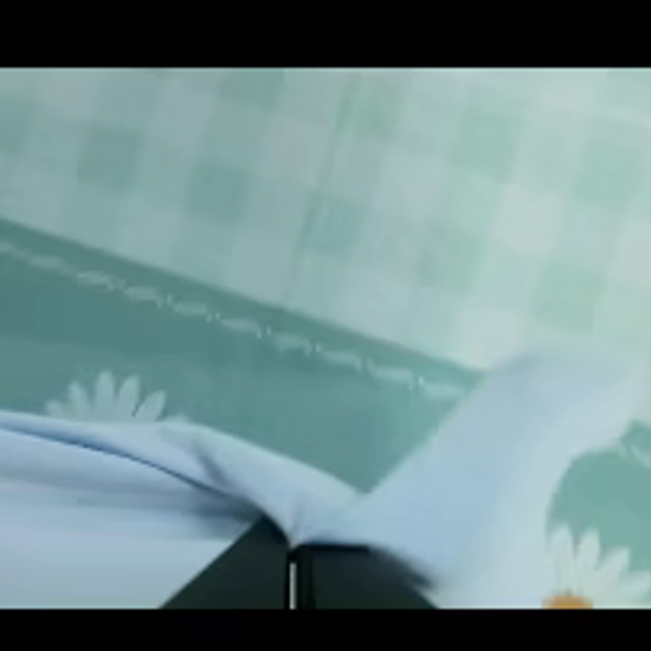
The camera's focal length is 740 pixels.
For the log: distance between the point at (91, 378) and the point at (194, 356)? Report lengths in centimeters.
It's about 7.2 cm.
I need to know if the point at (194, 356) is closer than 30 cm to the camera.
Nope
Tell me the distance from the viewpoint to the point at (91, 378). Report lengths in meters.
The depth is 0.495 m.
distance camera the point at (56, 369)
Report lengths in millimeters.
The camera is 496 mm from the point at (56, 369).
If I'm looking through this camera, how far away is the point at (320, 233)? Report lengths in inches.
I'd estimate 19.8 in.
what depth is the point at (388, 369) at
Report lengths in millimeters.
491 mm.
